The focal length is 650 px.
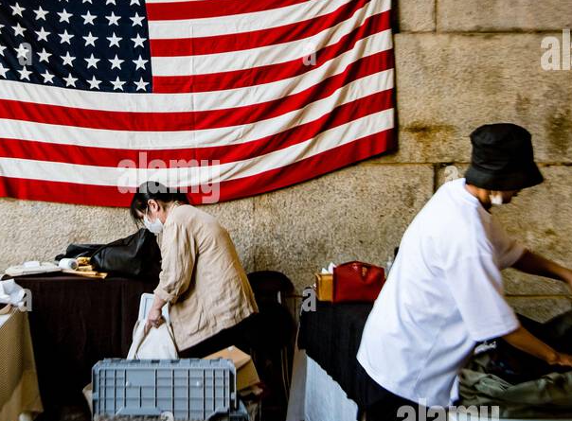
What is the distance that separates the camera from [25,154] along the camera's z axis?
5353mm

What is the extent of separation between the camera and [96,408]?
9.83 feet

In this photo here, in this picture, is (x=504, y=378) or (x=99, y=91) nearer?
(x=504, y=378)

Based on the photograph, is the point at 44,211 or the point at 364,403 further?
the point at 44,211

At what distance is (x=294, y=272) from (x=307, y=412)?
1.30 metres

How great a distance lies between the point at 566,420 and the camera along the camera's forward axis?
301 cm

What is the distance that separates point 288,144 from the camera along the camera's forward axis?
5.81 metres

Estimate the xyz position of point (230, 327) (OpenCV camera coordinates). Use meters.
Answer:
(-0.42, 0.86, 4.79)

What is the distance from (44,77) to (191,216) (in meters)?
1.90

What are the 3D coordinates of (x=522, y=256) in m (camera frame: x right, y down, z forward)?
(1.24, 0.25, 3.80)

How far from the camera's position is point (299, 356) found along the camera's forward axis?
5290 millimetres

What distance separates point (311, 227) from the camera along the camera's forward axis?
19.5 feet

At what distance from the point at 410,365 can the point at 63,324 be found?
2.79 m

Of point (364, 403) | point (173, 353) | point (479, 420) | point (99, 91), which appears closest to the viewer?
point (479, 420)

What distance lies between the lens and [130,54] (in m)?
5.57

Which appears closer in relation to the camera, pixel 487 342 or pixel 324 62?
pixel 487 342

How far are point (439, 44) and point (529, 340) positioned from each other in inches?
146

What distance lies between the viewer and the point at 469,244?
3030 millimetres

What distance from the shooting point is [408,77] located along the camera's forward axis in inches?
241

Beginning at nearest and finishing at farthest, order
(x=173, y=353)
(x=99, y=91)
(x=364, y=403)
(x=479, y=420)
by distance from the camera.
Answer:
1. (x=479, y=420)
2. (x=364, y=403)
3. (x=173, y=353)
4. (x=99, y=91)

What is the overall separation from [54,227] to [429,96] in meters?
3.52

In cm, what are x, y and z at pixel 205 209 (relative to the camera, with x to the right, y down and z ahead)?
(-72, -1, 574)

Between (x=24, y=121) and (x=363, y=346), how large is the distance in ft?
11.5
